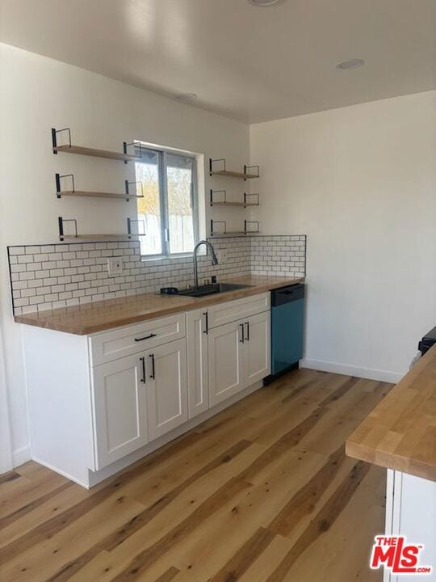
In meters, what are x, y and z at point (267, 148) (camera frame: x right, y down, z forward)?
(0.50, -1.43, 4.29)

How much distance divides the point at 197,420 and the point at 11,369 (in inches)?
51.5

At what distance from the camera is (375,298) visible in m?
3.81

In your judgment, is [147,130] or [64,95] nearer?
[64,95]

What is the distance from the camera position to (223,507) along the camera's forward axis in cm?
220

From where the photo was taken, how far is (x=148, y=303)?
2855mm

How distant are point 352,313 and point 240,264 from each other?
1.20 m

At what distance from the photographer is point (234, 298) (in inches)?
129

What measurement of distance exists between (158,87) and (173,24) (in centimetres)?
98

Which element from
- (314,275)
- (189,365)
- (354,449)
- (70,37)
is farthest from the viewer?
(314,275)

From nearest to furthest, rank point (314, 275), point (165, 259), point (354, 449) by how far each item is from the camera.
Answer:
point (354, 449)
point (165, 259)
point (314, 275)

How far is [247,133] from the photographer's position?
437cm

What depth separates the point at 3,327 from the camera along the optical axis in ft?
8.16

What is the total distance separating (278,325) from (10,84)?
2.68m

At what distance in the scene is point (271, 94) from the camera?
134 inches

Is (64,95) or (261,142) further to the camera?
(261,142)

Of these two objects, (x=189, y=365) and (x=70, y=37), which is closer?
(x=70, y=37)

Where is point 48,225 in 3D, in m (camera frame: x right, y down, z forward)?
(-1.05, -0.41, 2.64)

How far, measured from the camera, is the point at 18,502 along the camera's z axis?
2.27m

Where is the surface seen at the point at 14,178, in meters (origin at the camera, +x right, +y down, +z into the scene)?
(-1.18, -0.65, 2.48)

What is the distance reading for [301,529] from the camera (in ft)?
6.62

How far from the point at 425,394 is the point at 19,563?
1815 mm

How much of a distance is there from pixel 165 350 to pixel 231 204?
1.88m
